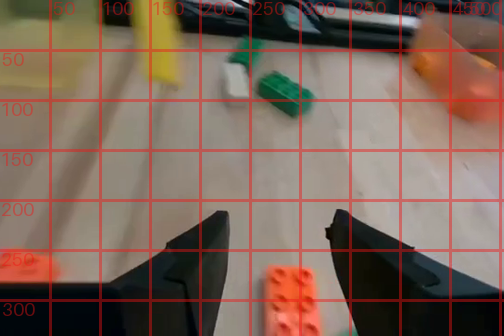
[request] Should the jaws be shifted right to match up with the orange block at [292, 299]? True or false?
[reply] True.
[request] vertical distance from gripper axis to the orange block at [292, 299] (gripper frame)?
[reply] 8.1 cm down.
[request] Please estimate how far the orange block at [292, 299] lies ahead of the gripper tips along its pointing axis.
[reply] 4.6 cm.
